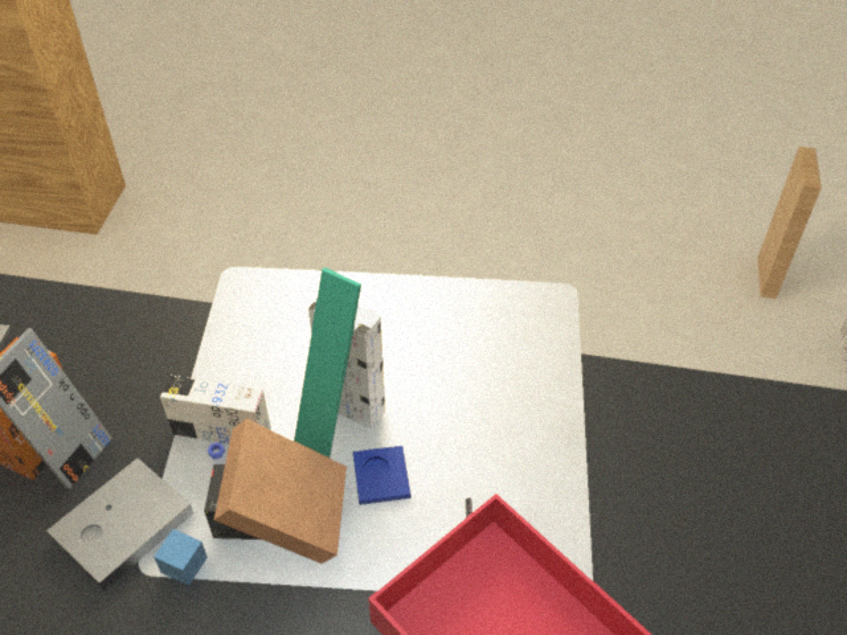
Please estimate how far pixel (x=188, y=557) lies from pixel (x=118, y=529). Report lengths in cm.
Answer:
9 centimetres
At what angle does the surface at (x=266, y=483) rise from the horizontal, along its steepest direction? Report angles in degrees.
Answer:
41°
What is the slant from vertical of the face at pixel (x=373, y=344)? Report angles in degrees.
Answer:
0°
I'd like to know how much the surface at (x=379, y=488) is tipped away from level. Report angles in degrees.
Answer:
0°
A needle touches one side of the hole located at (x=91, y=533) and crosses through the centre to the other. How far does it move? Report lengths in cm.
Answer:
2 centimetres
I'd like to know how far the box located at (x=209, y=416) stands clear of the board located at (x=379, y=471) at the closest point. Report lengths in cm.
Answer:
10 centimetres
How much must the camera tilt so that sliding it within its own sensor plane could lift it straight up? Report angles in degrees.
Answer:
49°
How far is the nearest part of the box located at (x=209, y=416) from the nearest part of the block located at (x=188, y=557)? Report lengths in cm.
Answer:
13 centimetres
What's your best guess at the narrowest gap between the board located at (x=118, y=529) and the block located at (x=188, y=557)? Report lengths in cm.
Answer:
2 centimetres
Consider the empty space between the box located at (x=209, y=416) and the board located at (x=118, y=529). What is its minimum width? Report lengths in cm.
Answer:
5 centimetres
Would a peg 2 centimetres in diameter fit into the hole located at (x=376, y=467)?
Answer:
Yep
